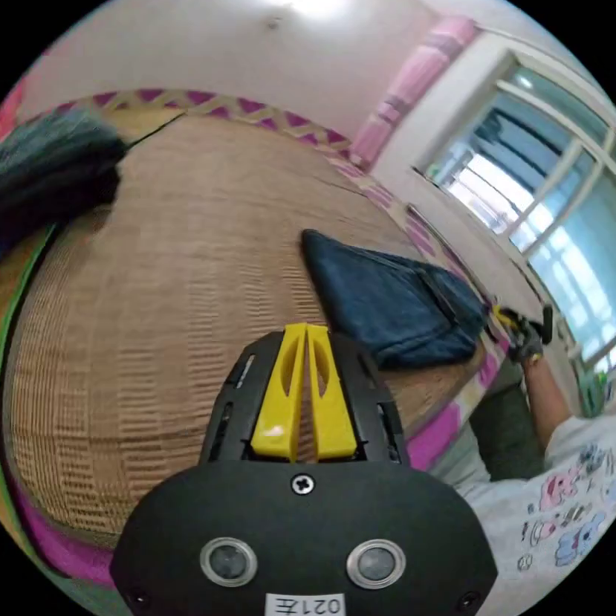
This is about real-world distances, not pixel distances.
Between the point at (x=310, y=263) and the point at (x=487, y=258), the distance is 150.4 cm.
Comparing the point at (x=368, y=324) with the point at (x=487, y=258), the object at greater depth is the point at (x=487, y=258).
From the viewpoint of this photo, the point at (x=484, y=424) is 102.4 cm away.
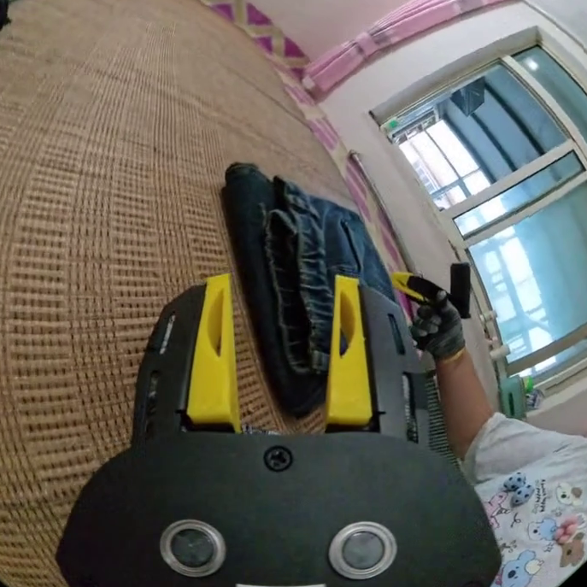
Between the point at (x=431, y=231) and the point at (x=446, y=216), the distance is 19.6 cm.
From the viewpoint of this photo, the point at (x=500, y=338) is 124.8 cm away.
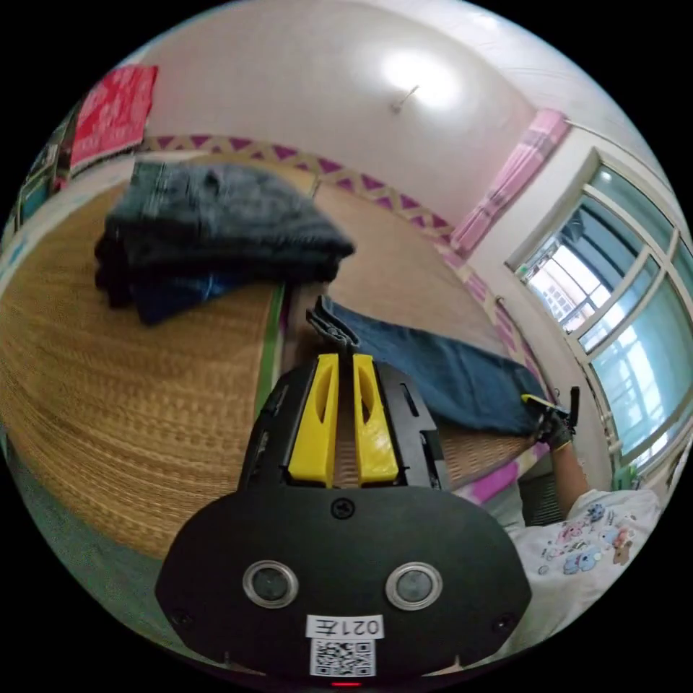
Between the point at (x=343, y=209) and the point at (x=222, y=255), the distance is 114.0 cm.
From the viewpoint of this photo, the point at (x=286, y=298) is 41.0 cm away.
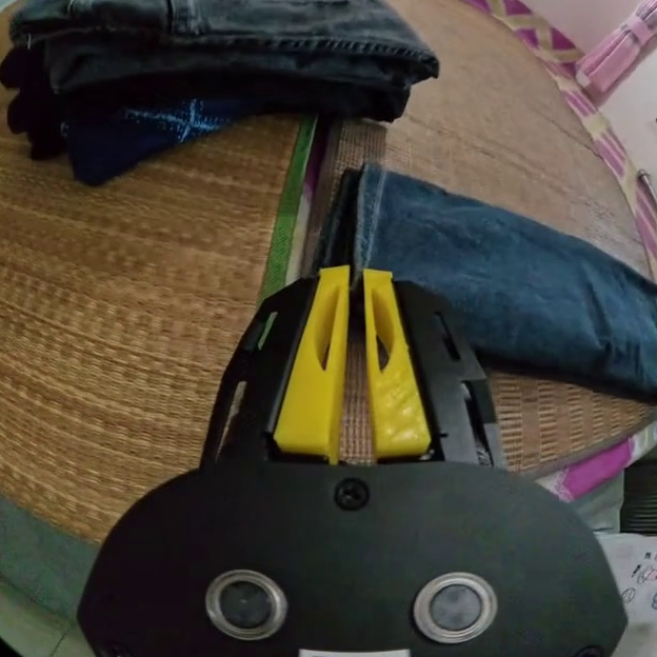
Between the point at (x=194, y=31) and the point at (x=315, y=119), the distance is 20.5 cm.
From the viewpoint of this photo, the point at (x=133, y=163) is 23.0 cm away.
